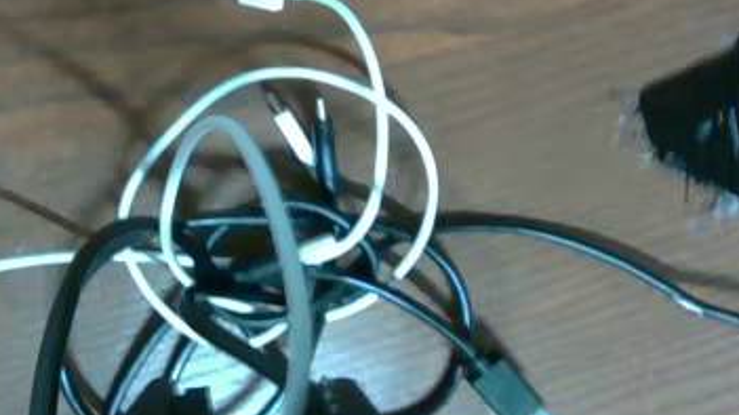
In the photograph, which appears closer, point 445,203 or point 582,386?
point 445,203

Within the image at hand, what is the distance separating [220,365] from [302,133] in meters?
0.08

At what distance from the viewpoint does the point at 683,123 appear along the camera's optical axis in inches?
5.98

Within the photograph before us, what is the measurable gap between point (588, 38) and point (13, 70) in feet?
0.64

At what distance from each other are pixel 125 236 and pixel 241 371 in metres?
0.06

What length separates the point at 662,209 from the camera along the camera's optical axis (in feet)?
0.87

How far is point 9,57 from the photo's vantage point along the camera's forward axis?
7.71 inches

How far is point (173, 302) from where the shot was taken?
0.22m

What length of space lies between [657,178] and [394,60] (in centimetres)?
10.6

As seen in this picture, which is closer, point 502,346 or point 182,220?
point 182,220

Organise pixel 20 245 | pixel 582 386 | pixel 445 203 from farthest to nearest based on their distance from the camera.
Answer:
pixel 582 386
pixel 445 203
pixel 20 245

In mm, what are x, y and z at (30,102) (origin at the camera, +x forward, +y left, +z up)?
(199, 106, 33)

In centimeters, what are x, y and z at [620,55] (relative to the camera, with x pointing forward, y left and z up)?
(25.5, -8.6, 5.4)

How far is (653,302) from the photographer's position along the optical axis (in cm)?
26.9

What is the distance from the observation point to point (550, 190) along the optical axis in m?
0.25

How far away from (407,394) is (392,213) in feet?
0.21

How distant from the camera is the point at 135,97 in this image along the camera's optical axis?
208mm

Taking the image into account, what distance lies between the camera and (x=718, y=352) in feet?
0.92

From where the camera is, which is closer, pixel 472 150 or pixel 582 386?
pixel 472 150

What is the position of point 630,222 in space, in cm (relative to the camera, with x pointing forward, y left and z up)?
(26.3, -9.1, -0.5)

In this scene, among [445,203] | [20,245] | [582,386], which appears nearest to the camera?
[20,245]

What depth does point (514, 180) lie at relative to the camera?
249mm

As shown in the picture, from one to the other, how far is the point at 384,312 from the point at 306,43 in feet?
0.31
